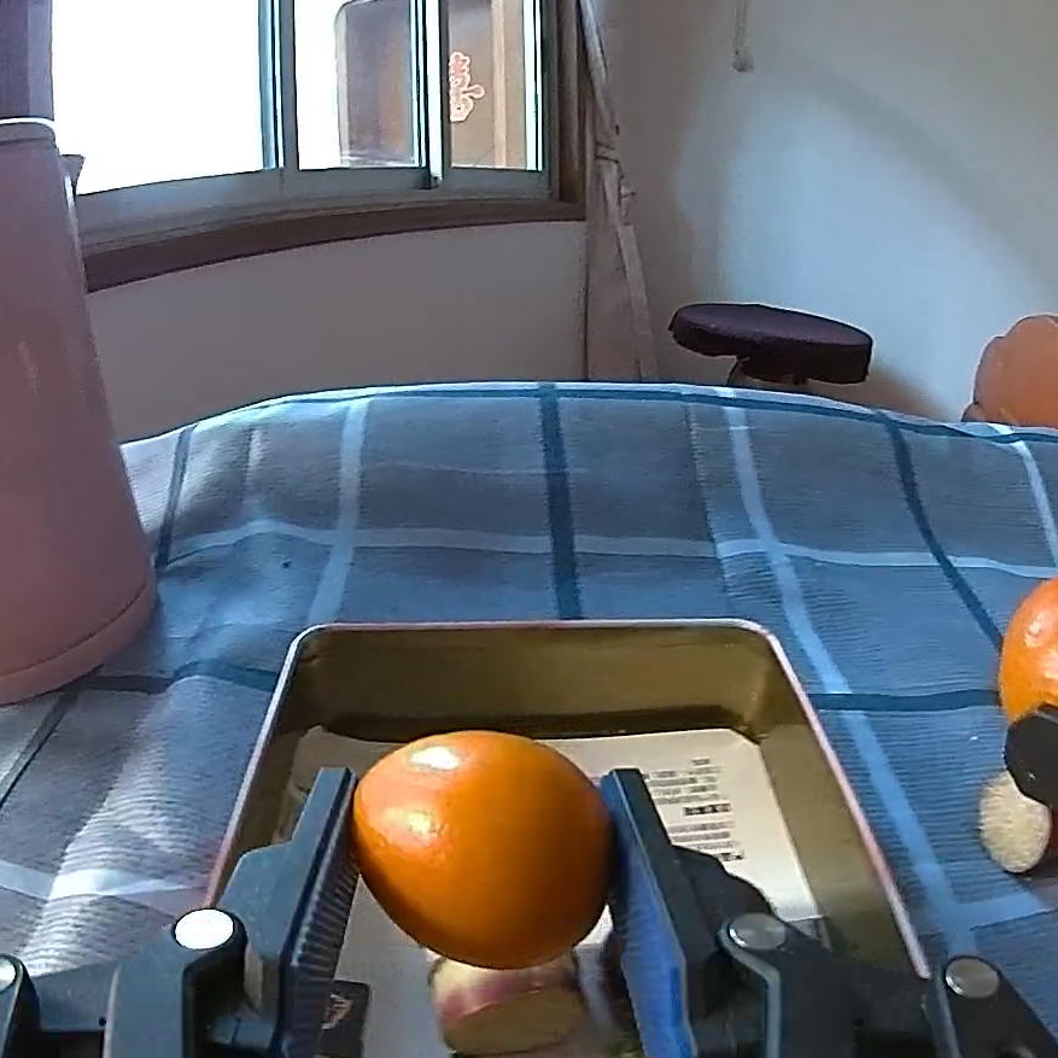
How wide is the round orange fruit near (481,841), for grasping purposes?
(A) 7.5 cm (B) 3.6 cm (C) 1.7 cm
B
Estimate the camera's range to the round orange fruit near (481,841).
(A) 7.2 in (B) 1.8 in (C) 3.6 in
C
